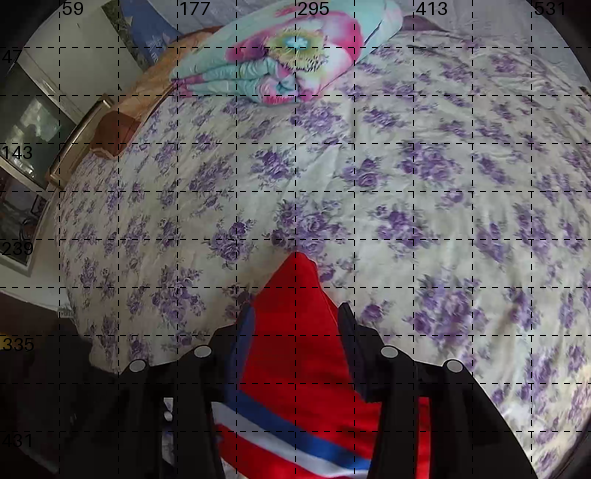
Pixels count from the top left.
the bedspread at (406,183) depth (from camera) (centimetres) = 21.8
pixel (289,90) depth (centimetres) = 28.6
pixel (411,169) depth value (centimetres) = 22.3
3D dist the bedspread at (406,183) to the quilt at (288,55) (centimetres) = 22.5
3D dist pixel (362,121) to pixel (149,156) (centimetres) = 39.5
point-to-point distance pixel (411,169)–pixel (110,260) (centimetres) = 46.3
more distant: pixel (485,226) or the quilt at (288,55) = quilt at (288,55)
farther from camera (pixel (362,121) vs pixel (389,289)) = pixel (362,121)
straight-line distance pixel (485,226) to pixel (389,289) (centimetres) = 12.9
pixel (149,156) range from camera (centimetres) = 36.9
